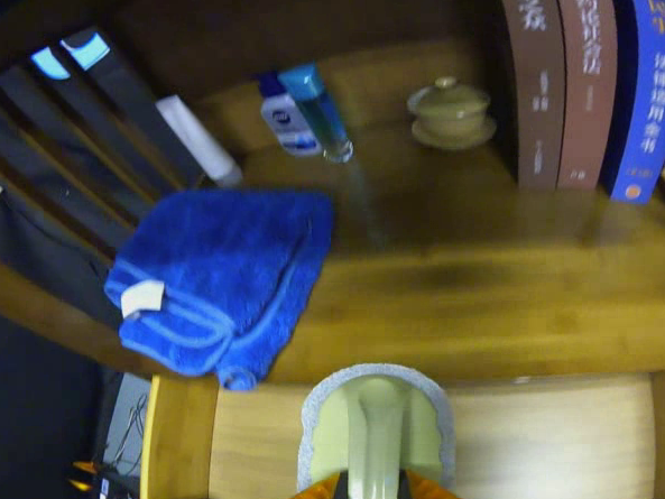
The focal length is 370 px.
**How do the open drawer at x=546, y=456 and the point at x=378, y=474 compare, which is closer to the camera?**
The point at x=378, y=474 is nearer.

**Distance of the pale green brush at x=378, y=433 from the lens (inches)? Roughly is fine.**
Around 5 in.

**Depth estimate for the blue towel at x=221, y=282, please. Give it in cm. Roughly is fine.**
Depth: 27 cm.

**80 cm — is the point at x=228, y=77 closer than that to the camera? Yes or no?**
Yes.

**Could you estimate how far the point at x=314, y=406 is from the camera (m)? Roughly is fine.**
0.16 m.

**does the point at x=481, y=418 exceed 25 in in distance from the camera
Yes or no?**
No.

